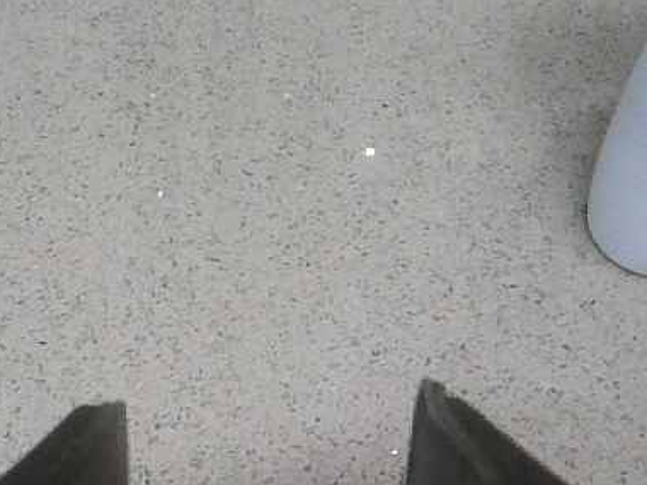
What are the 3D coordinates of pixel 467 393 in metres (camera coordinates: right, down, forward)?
(0.058, 0.061, 0.339)

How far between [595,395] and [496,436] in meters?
0.259

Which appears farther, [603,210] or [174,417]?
[603,210]

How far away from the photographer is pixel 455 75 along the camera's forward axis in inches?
17.04

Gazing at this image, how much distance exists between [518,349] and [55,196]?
21.5cm

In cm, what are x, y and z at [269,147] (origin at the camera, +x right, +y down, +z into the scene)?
(-2.6, -4.6, 40.0)

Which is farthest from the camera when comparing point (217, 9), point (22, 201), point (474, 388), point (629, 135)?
point (217, 9)

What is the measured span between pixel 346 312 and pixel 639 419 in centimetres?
12.2

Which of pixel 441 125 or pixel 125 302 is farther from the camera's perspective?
pixel 441 125

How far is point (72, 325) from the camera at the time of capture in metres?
0.342

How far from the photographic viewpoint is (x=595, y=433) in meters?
0.334

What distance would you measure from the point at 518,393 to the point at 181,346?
5.43 inches

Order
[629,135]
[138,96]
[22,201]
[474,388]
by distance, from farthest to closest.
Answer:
[138,96] > [22,201] > [474,388] > [629,135]

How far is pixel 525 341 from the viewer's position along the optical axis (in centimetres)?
35.4

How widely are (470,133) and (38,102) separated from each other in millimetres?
212

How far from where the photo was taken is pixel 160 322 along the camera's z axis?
0.346m

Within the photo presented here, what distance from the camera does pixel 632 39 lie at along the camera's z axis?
1.490ft

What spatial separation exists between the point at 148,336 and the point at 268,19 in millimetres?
193

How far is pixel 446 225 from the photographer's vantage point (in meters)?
0.382

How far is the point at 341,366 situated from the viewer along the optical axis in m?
0.342

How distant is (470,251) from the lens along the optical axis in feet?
1.233

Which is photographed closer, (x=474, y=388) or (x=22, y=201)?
(x=474, y=388)

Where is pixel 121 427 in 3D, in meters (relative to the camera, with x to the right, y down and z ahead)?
(-0.028, 0.026, 0.114)
